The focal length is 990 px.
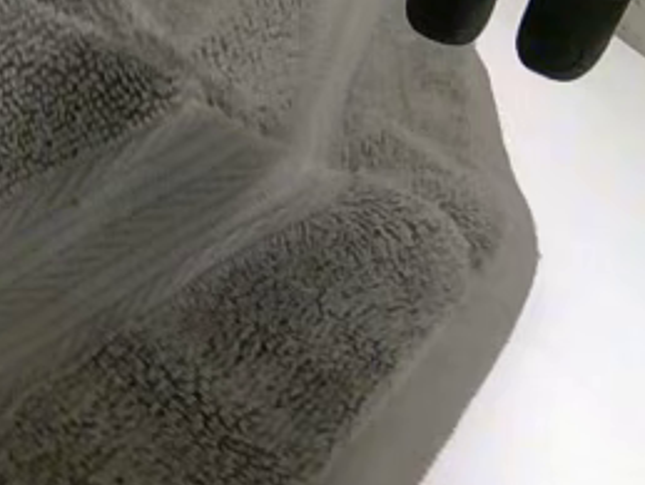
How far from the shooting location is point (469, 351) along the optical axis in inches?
10.69

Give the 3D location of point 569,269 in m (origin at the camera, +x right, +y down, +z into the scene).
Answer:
(0.082, 0.010, 0.352)

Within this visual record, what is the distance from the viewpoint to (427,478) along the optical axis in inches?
8.95

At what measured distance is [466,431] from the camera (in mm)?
249

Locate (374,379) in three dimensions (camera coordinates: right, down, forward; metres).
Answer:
(0.012, 0.032, 0.235)

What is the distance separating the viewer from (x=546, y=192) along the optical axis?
1.308 feet

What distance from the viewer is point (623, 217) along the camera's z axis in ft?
1.389

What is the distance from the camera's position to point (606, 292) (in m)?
0.355

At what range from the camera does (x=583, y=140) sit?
0.477 m

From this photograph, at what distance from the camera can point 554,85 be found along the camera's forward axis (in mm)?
524

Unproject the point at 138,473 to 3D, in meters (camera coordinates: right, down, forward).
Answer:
(-0.034, 0.043, 0.178)

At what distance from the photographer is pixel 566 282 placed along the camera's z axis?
13.53 inches
